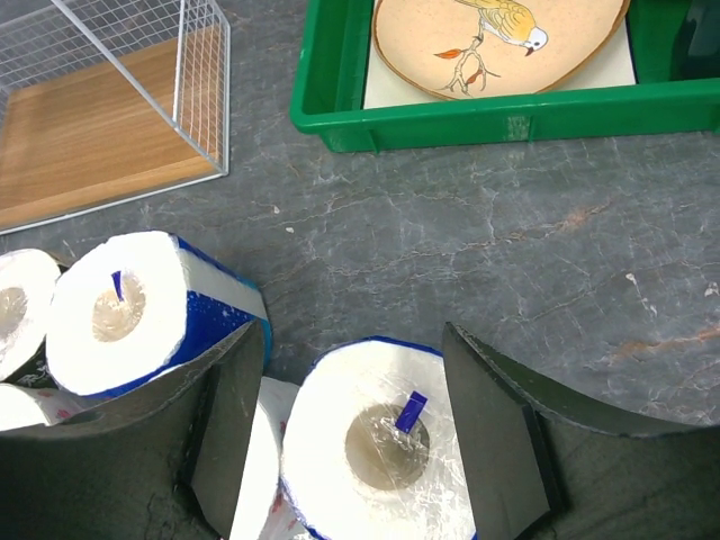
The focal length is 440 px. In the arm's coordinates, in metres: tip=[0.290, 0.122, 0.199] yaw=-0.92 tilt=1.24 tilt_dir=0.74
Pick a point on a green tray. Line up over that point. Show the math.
Green tray: pixel (658, 106)
Where the gripper would land: (394, 364)
Offset right in the image: about 0.172 m
Offset up in the image: about 0.167 m
Image right, in the arm's axes = (cos(yaw), sin(yaw)) = (cos(-0.92), sin(-0.92)) = (0.606, -0.796)
Image up, in the arm's axes = (-sin(yaw), cos(yaw)) = (0.796, 0.606)
Move = offset right * image right + offset up * image up = 0.172 * (0.606, -0.796) + 0.167 * (0.796, 0.606) = (0.237, -0.036) m
Goal = tip + move = (0.290, 0.122) + (0.237, -0.036) = (0.527, 0.086) m
Length of the move = sqrt(0.237^2 + (-0.036)^2) = 0.240 m
Lined up before the move (within 0.02 m)? 0.240 >= 0.02, so no
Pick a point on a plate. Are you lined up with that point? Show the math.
Plate: pixel (458, 50)
Where the gripper would land: (394, 364)
Offset right in the image: about 0.051 m
Offset up in the image: about 0.274 m
Image right, in the arm's axes = (cos(yaw), sin(yaw)) = (cos(-0.92), sin(-0.92)) = (0.606, -0.796)
Image up, in the arm's axes = (-sin(yaw), cos(yaw)) = (0.796, 0.606)
Move = offset right * image right + offset up * image up = 0.051 * (0.606, -0.796) + 0.274 * (0.796, 0.606) = (0.249, 0.125) m
Goal = tip + move = (0.290, 0.122) + (0.249, 0.125) = (0.539, 0.247) m
Length of the move = sqrt(0.249^2 + 0.125^2) = 0.279 m
Lined up (within 0.02 m)? 0.279 >= 0.02, so no
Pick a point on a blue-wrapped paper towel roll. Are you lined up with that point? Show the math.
Blue-wrapped paper towel roll: pixel (146, 303)
Where the gripper would land: (394, 364)
Offset right in the image: about -0.148 m
Offset up in the image: about 0.043 m
Image right, in the arm's axes = (cos(yaw), sin(yaw)) = (cos(-0.92), sin(-0.92)) = (0.606, -0.796)
Image up, in the arm's axes = (-sin(yaw), cos(yaw)) = (0.796, 0.606)
Move = offset right * image right + offset up * image up = -0.148 * (0.606, -0.796) + 0.043 * (0.796, 0.606) = (-0.055, 0.144) m
Goal = tip + move = (0.290, 0.122) + (-0.055, 0.144) = (0.235, 0.266) m
Length of the move = sqrt((-0.055)^2 + 0.144^2) = 0.154 m
Lined up (within 0.02 m)? 0.154 >= 0.02, so no
